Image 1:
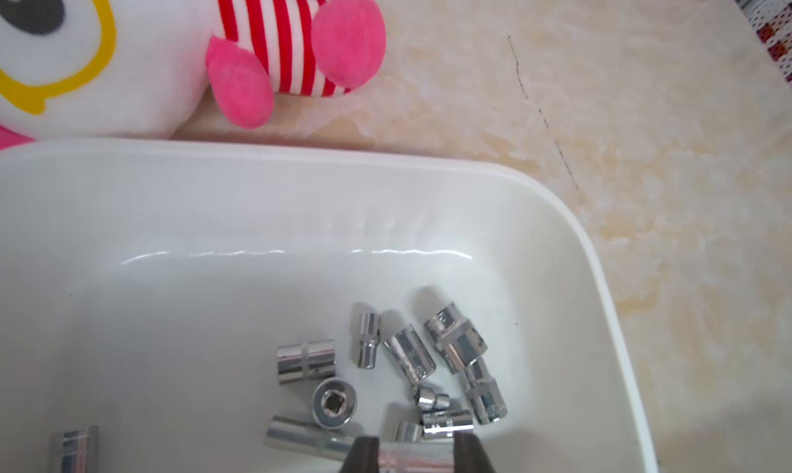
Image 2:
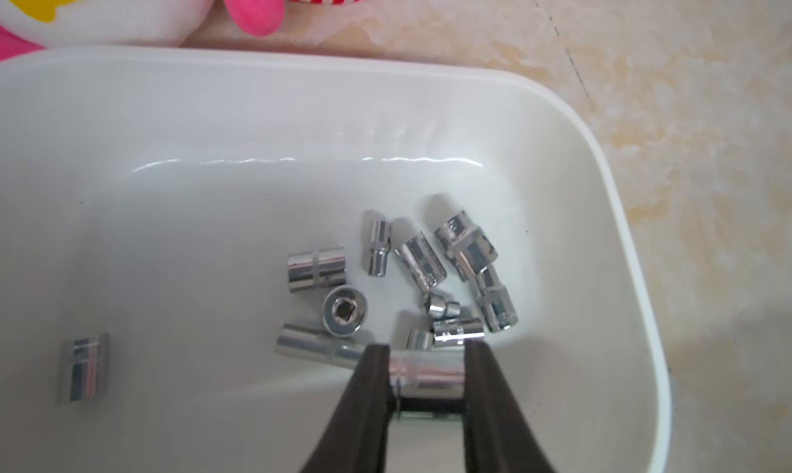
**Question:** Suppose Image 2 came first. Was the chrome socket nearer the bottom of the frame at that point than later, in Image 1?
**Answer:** no

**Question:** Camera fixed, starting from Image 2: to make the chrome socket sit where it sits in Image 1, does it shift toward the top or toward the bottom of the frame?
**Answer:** toward the bottom

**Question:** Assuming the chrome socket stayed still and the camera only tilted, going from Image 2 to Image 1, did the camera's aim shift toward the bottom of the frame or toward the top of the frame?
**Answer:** toward the top of the frame

